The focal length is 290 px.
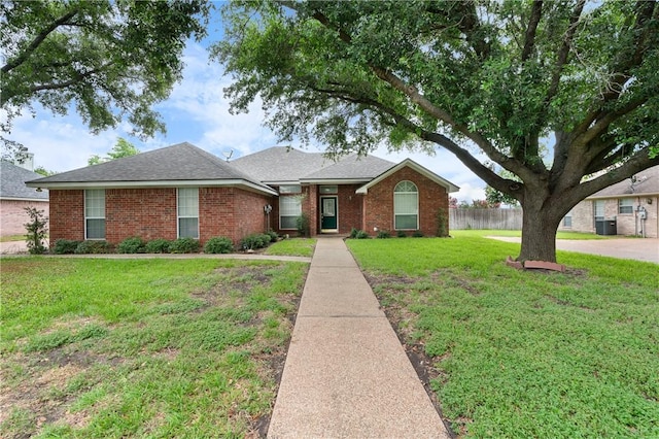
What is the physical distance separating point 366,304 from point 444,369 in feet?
6.77

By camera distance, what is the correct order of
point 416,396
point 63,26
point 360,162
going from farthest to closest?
point 360,162
point 63,26
point 416,396

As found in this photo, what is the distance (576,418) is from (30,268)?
11.1m

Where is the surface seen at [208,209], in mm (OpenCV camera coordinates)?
(-4671, -378, 11078)

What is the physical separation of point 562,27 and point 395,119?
4.06 metres

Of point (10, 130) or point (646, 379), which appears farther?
point (10, 130)

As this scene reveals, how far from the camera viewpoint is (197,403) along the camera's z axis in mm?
2330

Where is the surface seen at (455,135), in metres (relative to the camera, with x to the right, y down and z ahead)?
(4.10, -2.73, 9.33)

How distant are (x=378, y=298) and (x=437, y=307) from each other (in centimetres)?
106

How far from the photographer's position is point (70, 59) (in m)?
9.66

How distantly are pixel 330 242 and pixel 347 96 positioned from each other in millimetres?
6757

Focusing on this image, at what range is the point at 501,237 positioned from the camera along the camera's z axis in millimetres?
17359

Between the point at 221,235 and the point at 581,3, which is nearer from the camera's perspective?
the point at 581,3

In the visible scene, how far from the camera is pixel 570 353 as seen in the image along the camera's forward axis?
305 cm

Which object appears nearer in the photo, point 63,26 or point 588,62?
point 588,62

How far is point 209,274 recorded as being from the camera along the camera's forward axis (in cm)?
696

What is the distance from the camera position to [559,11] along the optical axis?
580 cm

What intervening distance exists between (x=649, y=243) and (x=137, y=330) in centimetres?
2002

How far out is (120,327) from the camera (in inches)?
153

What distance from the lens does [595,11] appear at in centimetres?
561

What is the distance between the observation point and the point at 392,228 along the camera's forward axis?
51.2ft

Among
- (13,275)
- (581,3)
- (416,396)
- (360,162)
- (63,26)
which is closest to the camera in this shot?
(416,396)

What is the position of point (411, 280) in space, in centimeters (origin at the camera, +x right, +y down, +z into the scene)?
(183, 137, 640)
